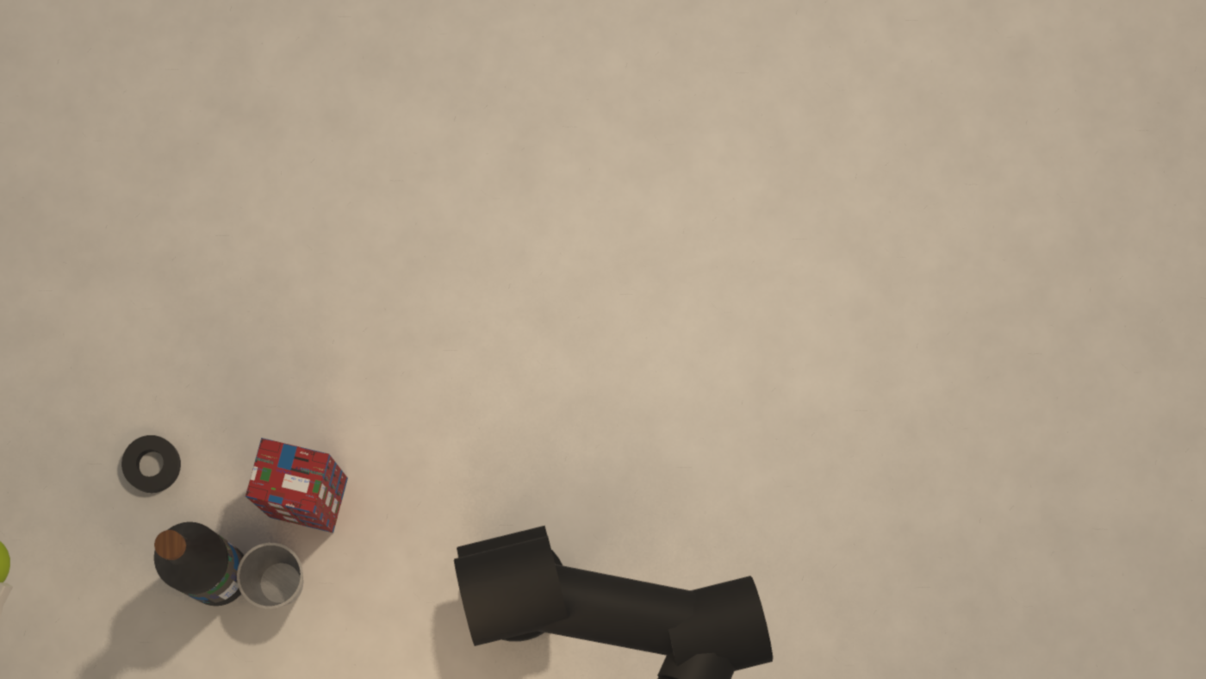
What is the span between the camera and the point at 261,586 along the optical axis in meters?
2.655

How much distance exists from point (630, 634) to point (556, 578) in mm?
104

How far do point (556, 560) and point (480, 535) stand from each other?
102 millimetres

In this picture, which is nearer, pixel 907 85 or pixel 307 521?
pixel 307 521

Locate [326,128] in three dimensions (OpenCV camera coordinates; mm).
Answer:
(-338, -257, 2773)

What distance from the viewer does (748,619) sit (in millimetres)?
2351

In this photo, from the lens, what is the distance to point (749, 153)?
2.766 metres

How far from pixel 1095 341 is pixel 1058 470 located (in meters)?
0.164

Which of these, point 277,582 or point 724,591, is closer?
point 724,591

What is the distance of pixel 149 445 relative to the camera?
8.773 ft

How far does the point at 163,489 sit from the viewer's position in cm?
267.8

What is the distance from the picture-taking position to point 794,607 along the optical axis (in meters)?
2.653

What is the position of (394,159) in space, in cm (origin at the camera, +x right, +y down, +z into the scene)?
(-25.5, -21.9, 276.5)

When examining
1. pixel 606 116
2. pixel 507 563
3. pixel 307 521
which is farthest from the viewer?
pixel 606 116

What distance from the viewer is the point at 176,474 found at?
267.3cm

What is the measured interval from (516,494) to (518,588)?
0.380 m

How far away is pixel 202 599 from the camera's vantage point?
256.8 cm
